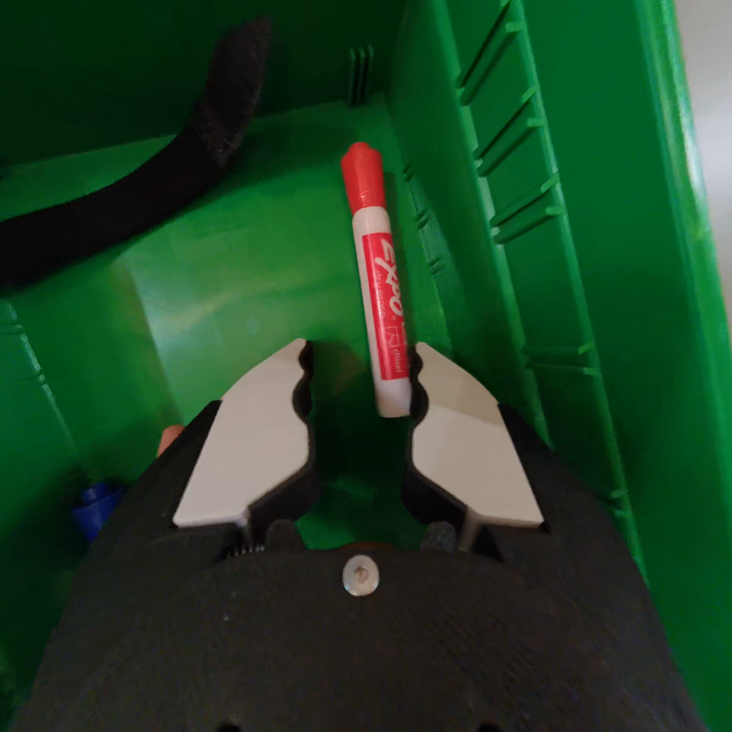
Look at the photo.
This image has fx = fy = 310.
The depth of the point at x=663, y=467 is 0.08m.
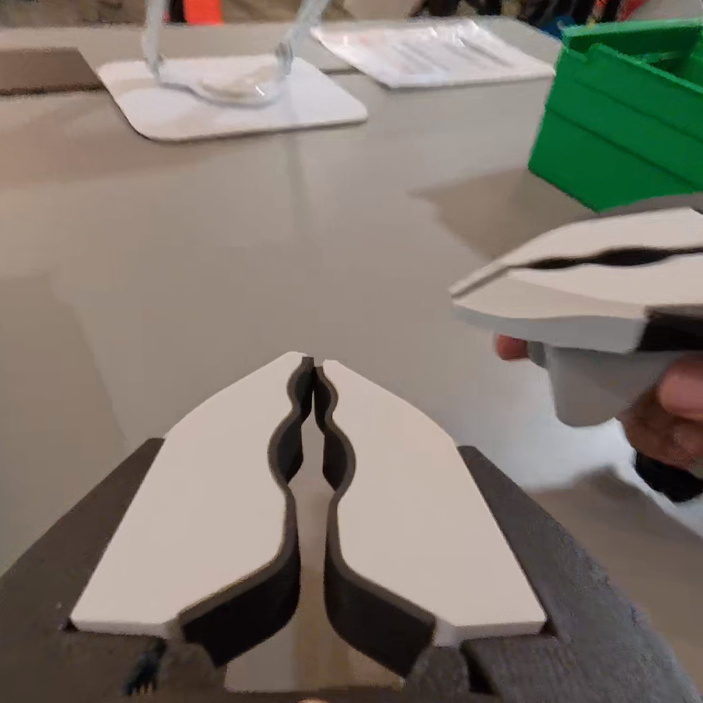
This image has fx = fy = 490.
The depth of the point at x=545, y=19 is 3.00m.
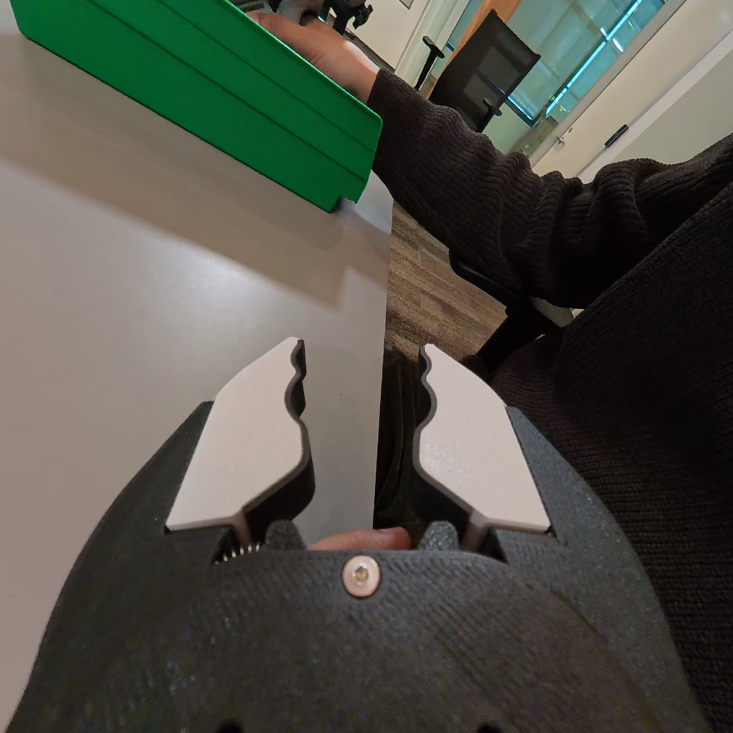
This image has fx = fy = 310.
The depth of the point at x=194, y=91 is 0.26m.
